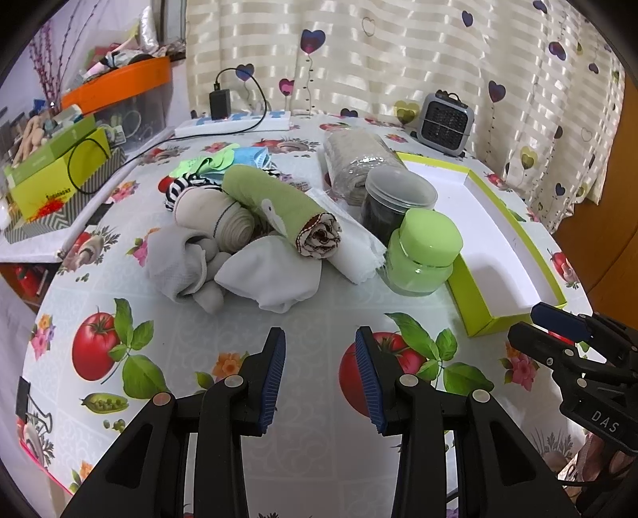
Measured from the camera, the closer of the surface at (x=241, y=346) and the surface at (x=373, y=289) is the surface at (x=241, y=346).
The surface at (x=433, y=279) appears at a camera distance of 7.0 inches.
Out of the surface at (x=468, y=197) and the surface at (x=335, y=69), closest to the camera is the surface at (x=468, y=197).
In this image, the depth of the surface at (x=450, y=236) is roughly 6.5 inches.
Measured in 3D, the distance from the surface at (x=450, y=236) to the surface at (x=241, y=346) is 6.9 inches.
